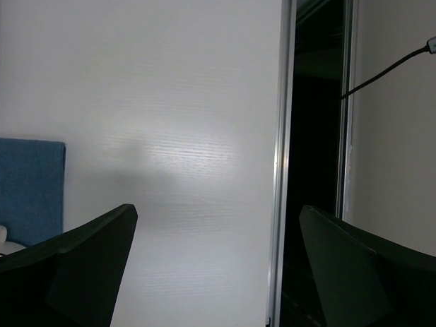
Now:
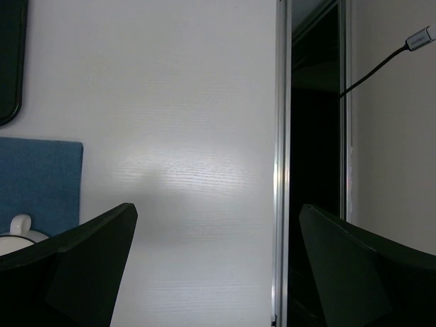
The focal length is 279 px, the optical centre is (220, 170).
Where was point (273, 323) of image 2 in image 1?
[267, 326]
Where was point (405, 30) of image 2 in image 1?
[417, 25]
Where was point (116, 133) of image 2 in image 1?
[104, 131]
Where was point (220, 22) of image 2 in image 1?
[220, 7]
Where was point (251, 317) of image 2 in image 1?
[246, 322]
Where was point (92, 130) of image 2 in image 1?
[76, 128]
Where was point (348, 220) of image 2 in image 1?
[344, 219]
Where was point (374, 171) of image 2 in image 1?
[374, 172]
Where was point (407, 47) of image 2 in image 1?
[427, 49]
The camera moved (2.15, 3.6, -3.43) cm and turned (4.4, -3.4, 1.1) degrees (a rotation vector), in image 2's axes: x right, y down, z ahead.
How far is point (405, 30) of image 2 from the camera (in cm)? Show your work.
In image 1: (417, 25)
Lens distortion: small
Corrected for the turn = (417, 25) rotated by (-4.4, 3.4, -1.1) degrees = (432, 42)
Shift in x = 432 - 405 = 27 px
Pixels from centre = 432 - 220 = 212 px
Depth = (focal length * move right - pixels from centre * move ahead) / shift = (279 * 2.15 - 212 * (-3.43)) / 27 = (599.85 - (-727.16)) / 27 = 1327.01 / 27 = 49.1 cm
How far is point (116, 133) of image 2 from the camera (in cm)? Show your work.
In image 1: (104, 131)
Lens distortion: small
Corrected for the turn = (104, 131) rotated by (-4.4, 3.4, -1.1) degrees = (123, 155)
Shift in y = 155 - 133 = 22 px
Pixels from centre = 155 - 170 = -15 px
Depth = (focal length * move down - pixels from centre * move ahead) / shift = (279 * 3.6 - (-15) * (-3.43)) / 22 = (1004.4 - 51.45) / 22 = 952.95 / 22 = 43.3 cm
